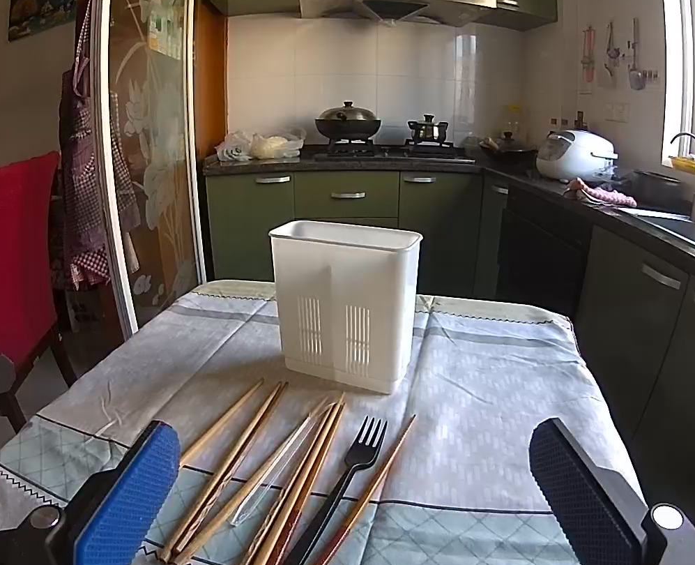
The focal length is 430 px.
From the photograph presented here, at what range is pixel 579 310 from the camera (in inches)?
45.52

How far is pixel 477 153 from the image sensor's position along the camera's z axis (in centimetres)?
214.5

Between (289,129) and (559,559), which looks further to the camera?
(289,129)

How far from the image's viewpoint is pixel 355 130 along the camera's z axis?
197.1cm

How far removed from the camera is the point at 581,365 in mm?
463

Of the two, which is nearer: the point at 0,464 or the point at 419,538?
the point at 419,538

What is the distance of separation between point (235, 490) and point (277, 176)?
1680mm

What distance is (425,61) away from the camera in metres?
2.19

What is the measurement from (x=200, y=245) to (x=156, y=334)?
137.8cm

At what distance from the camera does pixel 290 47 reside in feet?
6.96

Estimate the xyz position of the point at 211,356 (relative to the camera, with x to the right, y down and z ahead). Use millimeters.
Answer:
(-167, 89, 506)

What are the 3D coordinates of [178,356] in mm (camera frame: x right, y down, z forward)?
(-211, 90, 502)

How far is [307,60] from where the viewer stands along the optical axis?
2.15 metres

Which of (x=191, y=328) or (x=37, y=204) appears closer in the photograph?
(x=191, y=328)

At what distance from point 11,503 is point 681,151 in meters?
2.05

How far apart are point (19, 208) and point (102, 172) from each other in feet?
0.96

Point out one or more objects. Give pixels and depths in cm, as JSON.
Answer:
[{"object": "empty white slotted utensil holder", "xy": [344, 301], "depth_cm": 41.1}, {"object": "black plastic fork", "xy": [344, 483], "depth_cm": 31.6}]

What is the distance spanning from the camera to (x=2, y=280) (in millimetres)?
881
